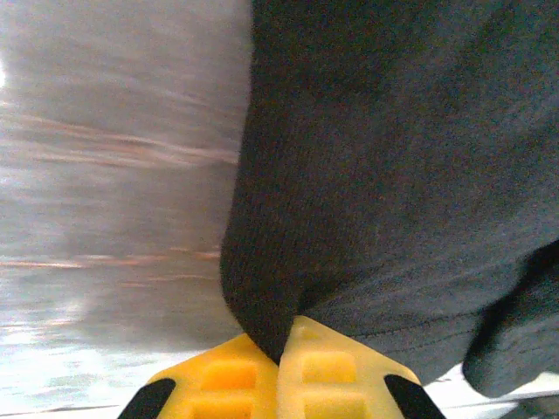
<question>Tell me how far into the scene the spot at pixel (x=315, y=70) sits, measured from the camera.
Options: 3.8 centimeters | 10.8 centimeters | 6.5 centimeters | 2.3 centimeters</question>
<answer>6.5 centimeters</answer>
<question>Tell me how far into the scene the black cloth at (x=366, y=166) sits, measured from the camera.
Options: 15.1 centimeters | 28.9 centimeters | 55.4 centimeters | 7.9 centimeters</question>
<answer>7.9 centimeters</answer>
<question>distance camera the spot at pixel (x=290, y=313)
Options: 1.8 centimeters | 0.8 centimeters | 8.5 centimeters | 3.9 centimeters</question>
<answer>8.5 centimeters</answer>
